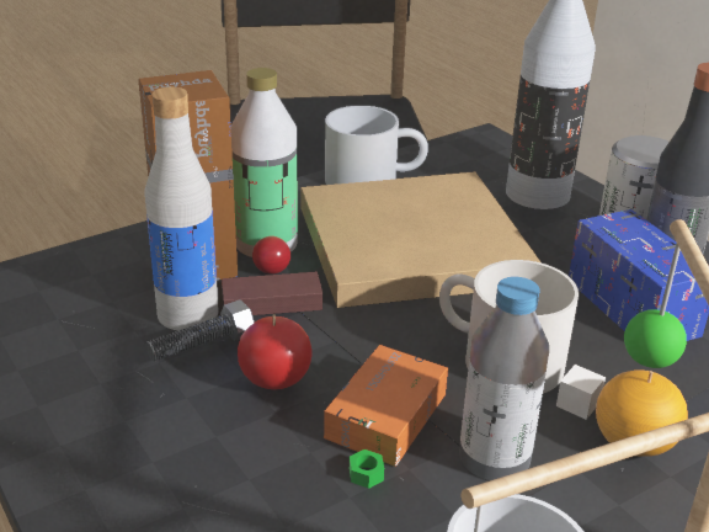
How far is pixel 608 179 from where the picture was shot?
1036 millimetres

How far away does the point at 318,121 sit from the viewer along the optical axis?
7.004 ft

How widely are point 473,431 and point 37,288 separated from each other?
0.482 metres

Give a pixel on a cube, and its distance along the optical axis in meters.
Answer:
[580,392], 0.817 meters

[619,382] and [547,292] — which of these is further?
[547,292]

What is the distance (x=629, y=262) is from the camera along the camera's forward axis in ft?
2.965

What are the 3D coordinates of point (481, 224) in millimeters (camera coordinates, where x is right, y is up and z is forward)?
(137, 44, 1040)

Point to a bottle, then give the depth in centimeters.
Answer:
(693, 160), 91.0 centimeters

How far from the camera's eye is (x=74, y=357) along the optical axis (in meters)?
0.876

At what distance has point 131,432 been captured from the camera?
31.32 inches

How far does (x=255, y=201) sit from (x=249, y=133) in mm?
74

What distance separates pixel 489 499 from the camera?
1.452ft

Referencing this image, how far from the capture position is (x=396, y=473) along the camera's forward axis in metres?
0.767

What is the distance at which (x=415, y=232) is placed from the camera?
1024 millimetres

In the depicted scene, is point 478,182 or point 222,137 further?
point 478,182

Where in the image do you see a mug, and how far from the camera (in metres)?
(366, 150), 1.115 metres

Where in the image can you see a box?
(385,404)

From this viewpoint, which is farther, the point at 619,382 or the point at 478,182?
the point at 478,182

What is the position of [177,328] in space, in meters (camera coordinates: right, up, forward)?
(-0.169, -0.060, 0.914)

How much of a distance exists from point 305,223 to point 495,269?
11.42 inches

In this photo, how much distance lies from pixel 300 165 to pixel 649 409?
1283mm
